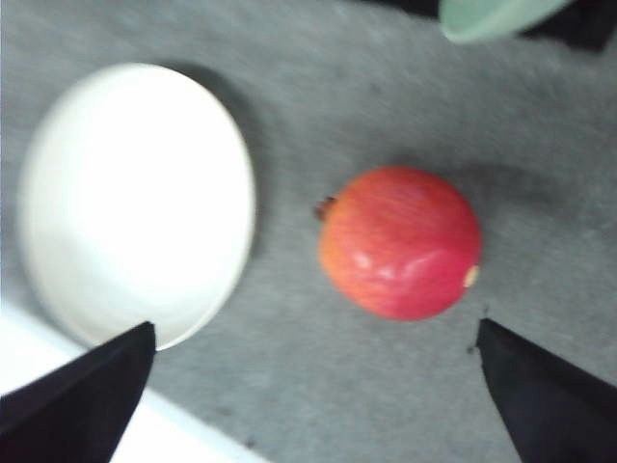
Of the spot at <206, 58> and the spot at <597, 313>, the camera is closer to the spot at <597, 313>.
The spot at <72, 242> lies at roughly 346 millimetres from the camera.
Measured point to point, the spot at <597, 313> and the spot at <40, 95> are 438 millimetres apart.
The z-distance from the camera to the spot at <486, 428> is 247 millimetres.
